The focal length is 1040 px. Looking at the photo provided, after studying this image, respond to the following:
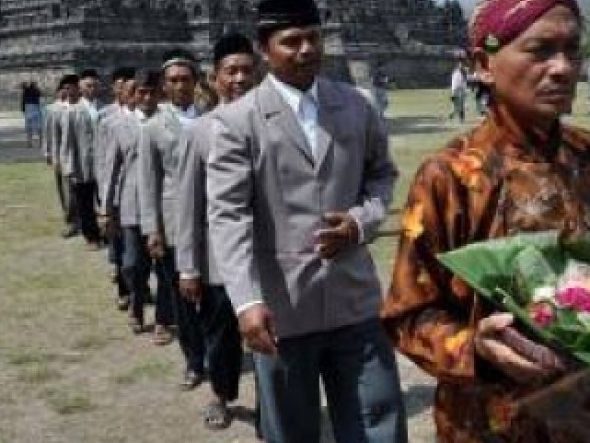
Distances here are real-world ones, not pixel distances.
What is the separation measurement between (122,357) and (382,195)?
3292mm

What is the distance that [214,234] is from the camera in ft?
12.3

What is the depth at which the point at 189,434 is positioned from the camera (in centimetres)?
530

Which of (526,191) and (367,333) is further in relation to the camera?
(367,333)

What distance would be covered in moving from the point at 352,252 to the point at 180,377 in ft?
9.04

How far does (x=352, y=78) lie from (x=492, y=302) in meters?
49.2

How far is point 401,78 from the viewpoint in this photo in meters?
54.4

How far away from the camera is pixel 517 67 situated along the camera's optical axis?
7.28 feet

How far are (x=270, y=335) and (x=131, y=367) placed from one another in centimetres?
322

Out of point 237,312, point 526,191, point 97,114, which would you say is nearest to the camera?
point 526,191

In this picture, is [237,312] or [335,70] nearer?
[237,312]

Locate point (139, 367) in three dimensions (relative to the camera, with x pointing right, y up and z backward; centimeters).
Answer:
(-97, -91, -650)

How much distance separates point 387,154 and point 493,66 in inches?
70.0

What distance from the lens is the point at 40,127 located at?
24997 mm

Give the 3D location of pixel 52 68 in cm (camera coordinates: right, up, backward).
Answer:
(-891, 562, -3776)

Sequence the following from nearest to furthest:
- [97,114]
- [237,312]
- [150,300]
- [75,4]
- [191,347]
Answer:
[237,312], [191,347], [150,300], [97,114], [75,4]

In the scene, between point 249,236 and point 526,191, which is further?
point 249,236

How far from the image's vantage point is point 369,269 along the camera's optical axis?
386cm

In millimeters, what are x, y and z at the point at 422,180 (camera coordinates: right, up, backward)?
(281, 90, -2319)

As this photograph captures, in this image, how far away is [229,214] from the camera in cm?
371

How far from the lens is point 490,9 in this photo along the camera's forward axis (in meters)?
2.24

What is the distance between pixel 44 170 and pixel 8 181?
138 cm

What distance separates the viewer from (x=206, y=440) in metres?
5.21
